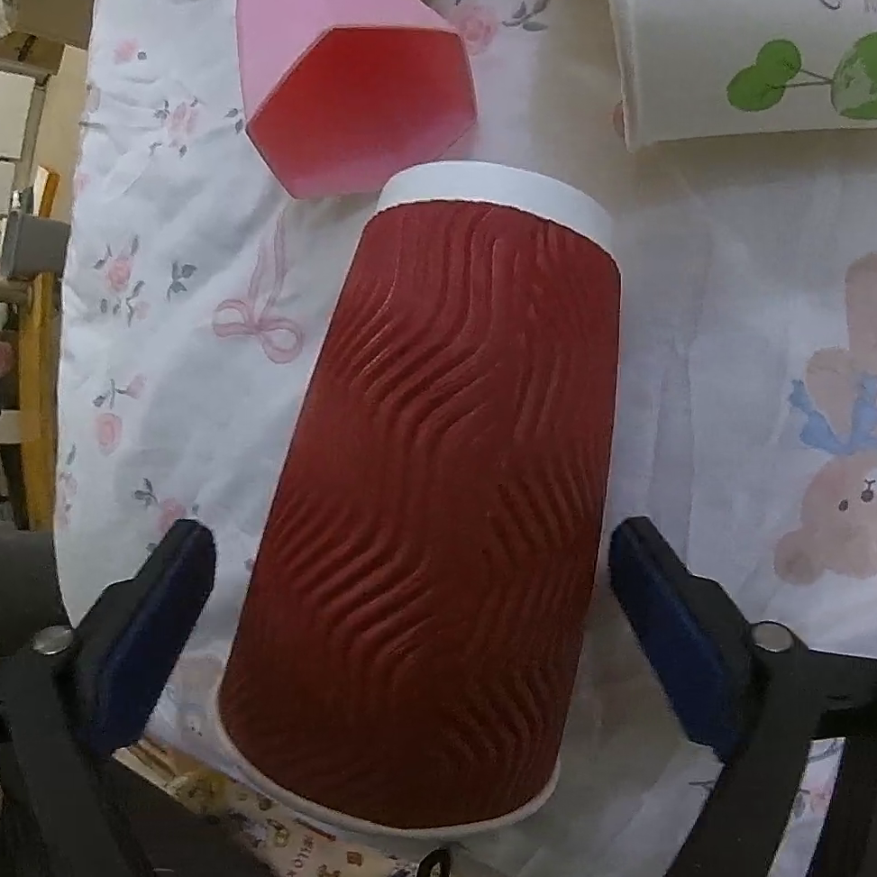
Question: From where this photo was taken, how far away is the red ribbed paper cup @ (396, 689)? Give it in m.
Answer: approx. 0.078 m

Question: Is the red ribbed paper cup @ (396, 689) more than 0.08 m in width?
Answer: no

